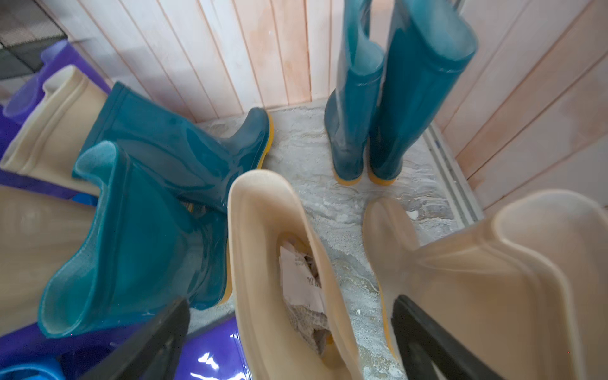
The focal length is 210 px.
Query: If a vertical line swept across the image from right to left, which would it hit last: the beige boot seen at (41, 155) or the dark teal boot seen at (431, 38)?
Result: The beige boot.
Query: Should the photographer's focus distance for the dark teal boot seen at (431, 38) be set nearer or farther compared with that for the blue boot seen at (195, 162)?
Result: Nearer.
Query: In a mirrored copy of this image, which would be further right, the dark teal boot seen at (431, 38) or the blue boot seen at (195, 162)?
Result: The blue boot.
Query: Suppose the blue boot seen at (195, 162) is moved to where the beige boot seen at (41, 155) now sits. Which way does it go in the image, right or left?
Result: Left.
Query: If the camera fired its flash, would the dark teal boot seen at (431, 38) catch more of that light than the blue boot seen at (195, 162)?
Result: Yes.
